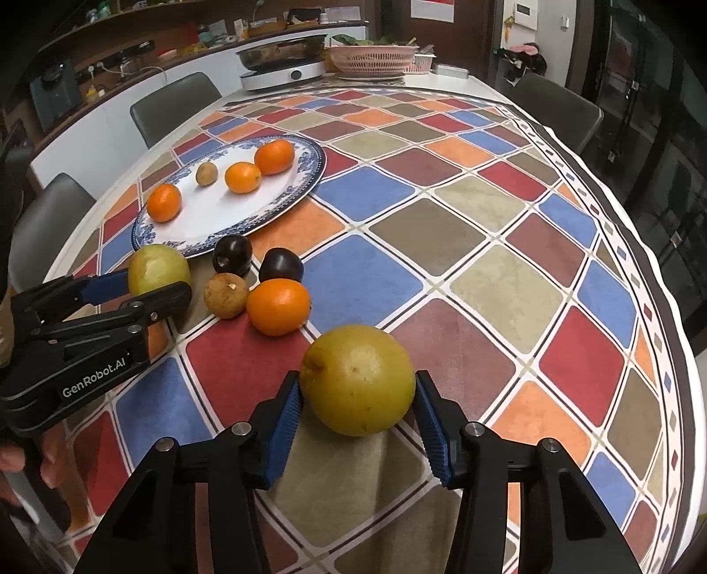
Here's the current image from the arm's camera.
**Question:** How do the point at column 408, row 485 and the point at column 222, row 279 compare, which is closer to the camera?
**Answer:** the point at column 408, row 485

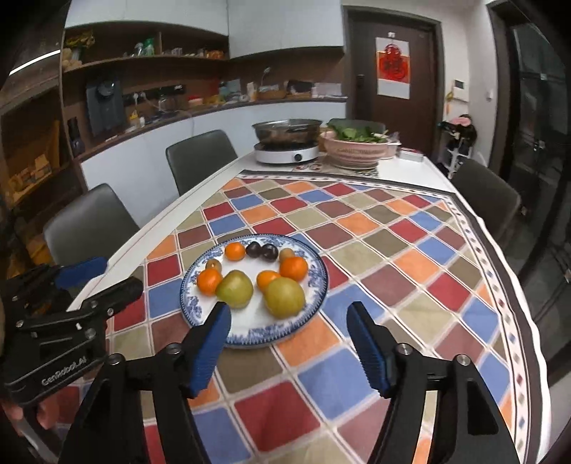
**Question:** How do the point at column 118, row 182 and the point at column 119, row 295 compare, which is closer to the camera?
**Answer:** the point at column 119, row 295

